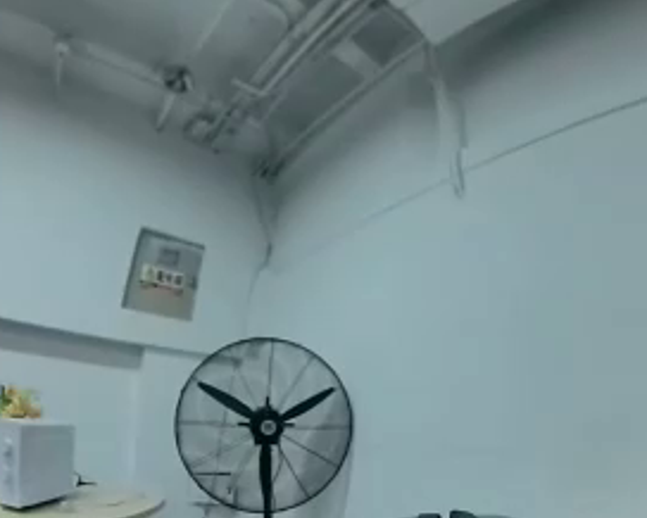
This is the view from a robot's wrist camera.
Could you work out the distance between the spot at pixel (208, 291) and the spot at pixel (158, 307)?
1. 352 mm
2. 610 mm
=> 1.
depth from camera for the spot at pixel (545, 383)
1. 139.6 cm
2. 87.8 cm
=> 2.
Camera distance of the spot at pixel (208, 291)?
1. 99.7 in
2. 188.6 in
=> 1.
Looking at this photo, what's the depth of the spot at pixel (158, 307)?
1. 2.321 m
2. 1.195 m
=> 1.
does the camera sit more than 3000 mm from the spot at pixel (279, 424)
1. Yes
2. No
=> 2.
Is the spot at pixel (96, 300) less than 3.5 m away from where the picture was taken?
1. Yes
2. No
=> 1.
